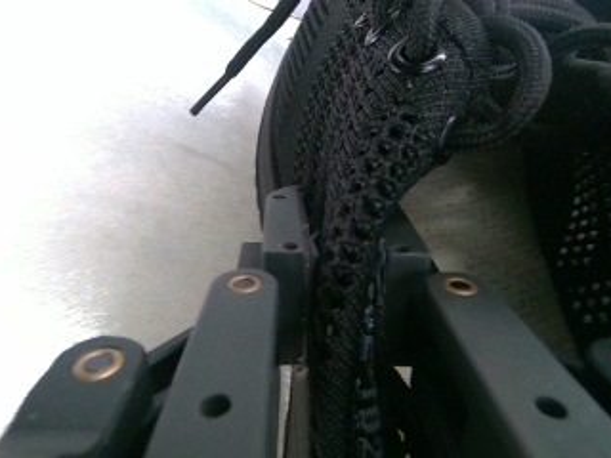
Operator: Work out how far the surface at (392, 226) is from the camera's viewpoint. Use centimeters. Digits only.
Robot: 9.1
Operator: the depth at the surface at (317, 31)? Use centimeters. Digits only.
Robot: 12.2
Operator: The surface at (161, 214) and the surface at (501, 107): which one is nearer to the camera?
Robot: surface at (501, 107)
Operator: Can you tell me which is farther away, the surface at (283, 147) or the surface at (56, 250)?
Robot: surface at (56, 250)
